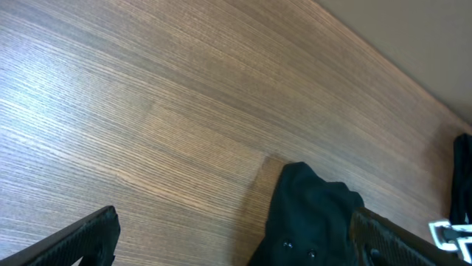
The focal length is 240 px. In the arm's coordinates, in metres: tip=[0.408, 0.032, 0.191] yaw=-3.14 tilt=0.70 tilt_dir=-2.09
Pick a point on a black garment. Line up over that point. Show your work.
Black garment: at (315, 203)
Where the gripper would land: (167, 183)
Gap right in the image ~ 0.202 m
Gap up in the image ~ -0.030 m
Image right, in the arm's axes = (cos(yaw), sin(yaw)) = (cos(-3.14), sin(-3.14)) = (-1.000, -0.002)
Image up, in the arm's axes = (-sin(yaw), cos(yaw)) = (0.002, -1.000)
Move = gap right * image right + gap up * image up = 0.202 * (-1.000, -0.002) + (-0.030) * (0.002, -1.000) = (-0.202, 0.030) m
Target = tip + move = (0.408, 0.032) + (-0.202, 0.030) = (0.206, 0.062) m
Length of the move = sqrt((-0.202)**2 + 0.030**2) = 0.204 m
Already lined up (within 0.02 m)? 0.204 >= 0.02, so no
